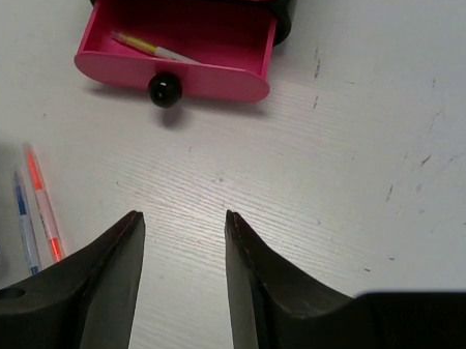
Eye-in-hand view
The true width of the bottom knob at (165, 88) is 3cm.
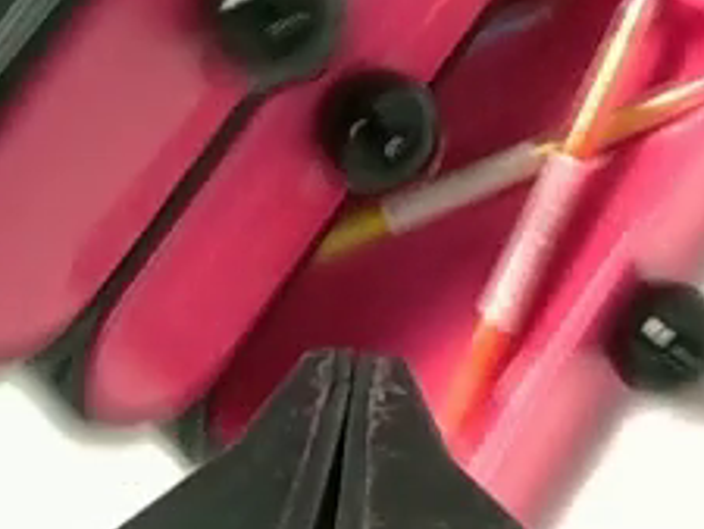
The true width of the small black knob at (383, 136) is 3cm.
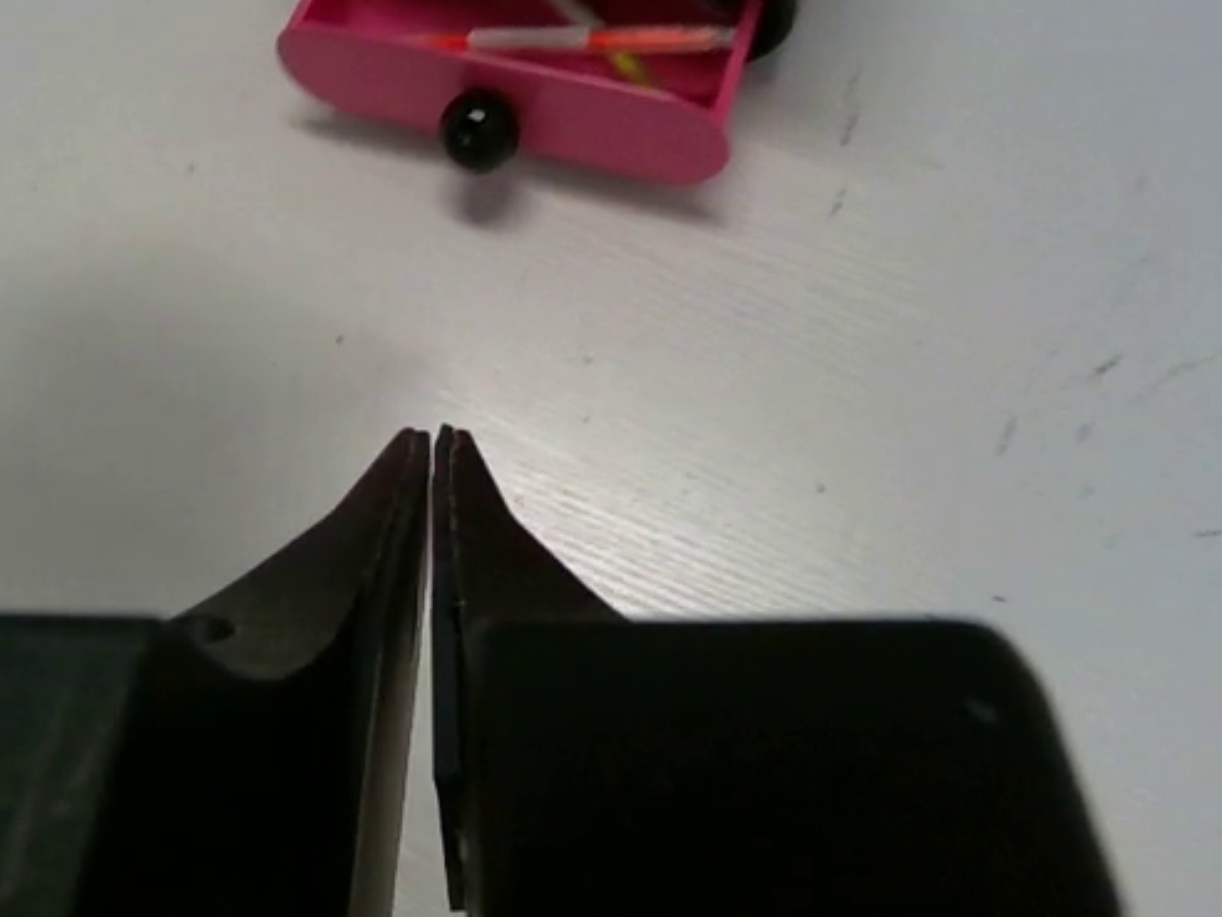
The true width of the black knob at (478, 120) is 3cm.
